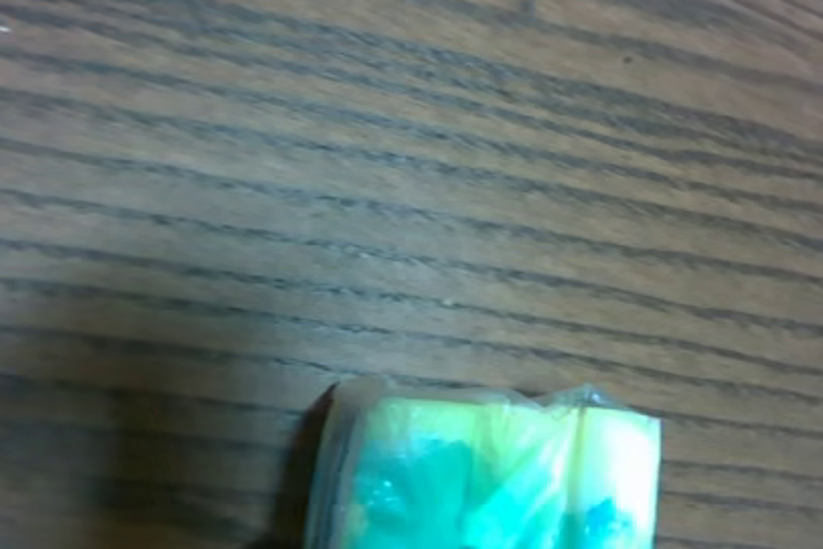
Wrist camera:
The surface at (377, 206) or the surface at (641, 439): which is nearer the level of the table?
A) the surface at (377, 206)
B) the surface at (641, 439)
A)
